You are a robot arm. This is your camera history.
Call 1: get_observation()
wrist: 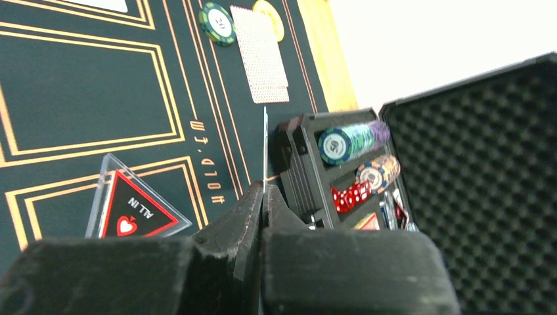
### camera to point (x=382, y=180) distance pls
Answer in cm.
Approximately 34.3 centimeters

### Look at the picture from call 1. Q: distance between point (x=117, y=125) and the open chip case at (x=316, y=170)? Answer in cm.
Approximately 16.2 centimeters

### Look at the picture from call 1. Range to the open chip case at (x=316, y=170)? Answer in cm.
Approximately 25.7 centimeters

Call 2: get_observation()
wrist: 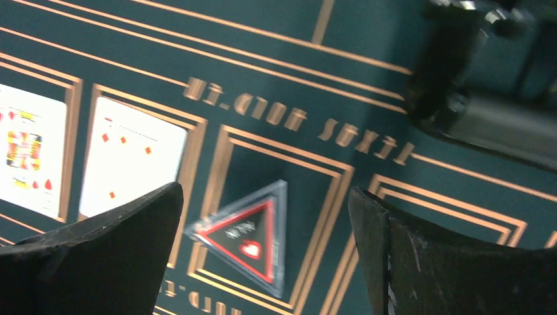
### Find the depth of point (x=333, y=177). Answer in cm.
Approximately 16.0 centimeters

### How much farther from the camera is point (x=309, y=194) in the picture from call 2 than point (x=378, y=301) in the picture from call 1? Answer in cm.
13.6 centimeters

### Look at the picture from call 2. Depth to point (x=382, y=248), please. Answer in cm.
Approximately 10.0 centimeters

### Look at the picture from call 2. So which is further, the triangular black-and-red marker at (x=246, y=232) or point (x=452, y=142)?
The triangular black-and-red marker at (x=246, y=232)

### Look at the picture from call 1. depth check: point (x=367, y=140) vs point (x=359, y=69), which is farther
Point (x=359, y=69)

